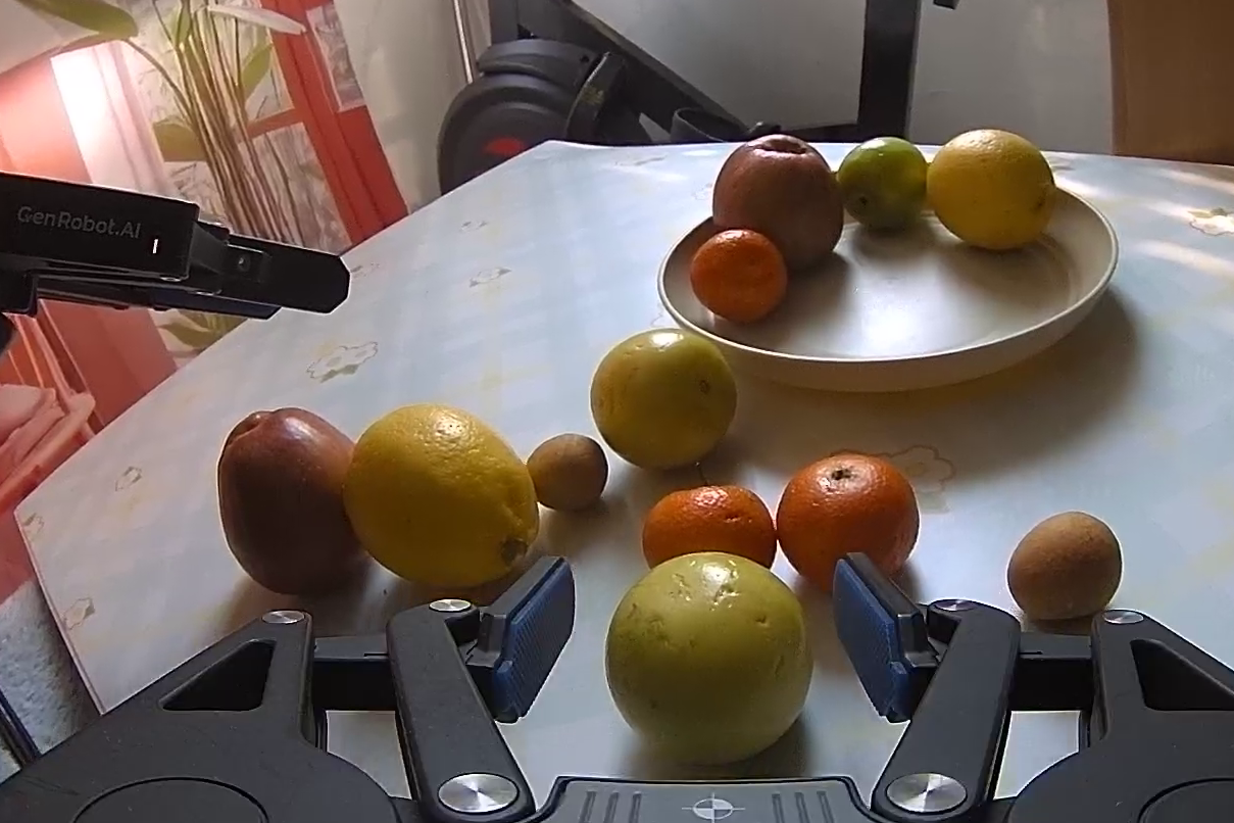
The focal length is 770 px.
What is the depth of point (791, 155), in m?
0.327
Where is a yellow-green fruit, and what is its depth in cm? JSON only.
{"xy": [707, 657], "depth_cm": 12.5}
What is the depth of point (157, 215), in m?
0.149
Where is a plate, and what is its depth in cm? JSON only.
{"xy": [905, 310], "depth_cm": 30.7}
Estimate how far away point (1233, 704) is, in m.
0.061
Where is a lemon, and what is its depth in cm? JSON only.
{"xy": [435, 495], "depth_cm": 20.6}
